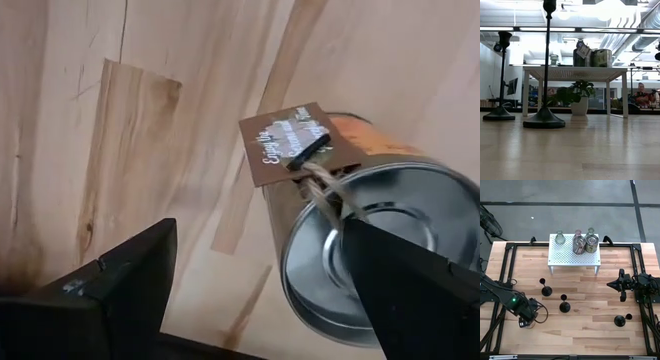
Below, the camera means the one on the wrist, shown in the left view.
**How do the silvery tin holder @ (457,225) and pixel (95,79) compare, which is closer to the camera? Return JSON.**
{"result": "silvery tin holder @ (457,225)"}

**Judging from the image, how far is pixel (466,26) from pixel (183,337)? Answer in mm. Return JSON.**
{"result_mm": 286}

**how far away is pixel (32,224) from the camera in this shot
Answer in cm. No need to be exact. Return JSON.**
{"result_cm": 22}

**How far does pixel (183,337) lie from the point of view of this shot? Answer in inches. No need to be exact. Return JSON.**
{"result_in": 10}

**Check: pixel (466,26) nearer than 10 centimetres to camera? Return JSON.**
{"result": false}

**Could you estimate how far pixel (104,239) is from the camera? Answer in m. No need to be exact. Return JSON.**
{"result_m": 0.23}

